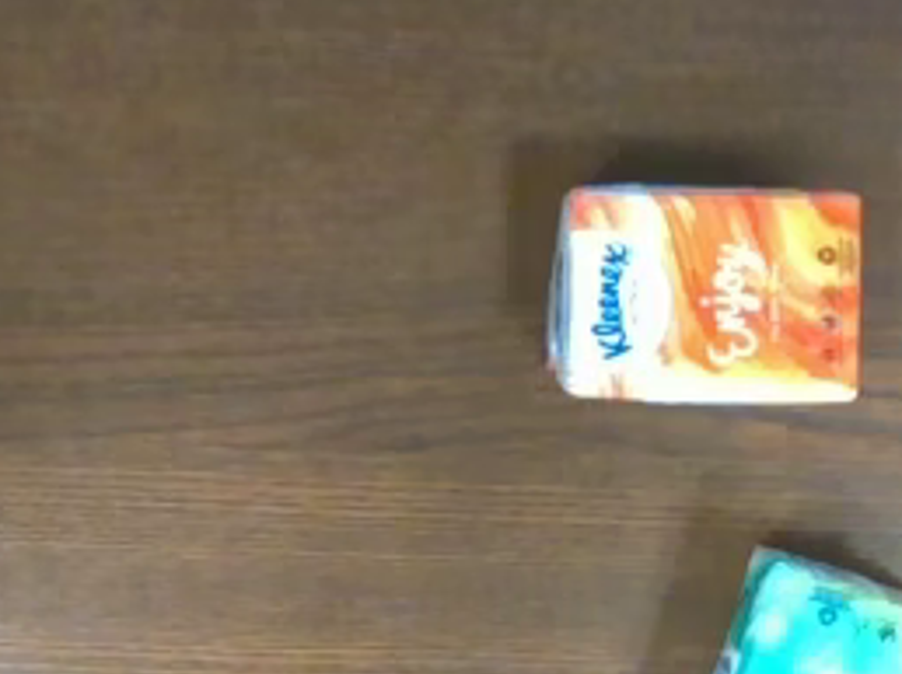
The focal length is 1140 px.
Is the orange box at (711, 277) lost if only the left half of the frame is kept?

yes

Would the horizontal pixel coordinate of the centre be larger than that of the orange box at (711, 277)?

no

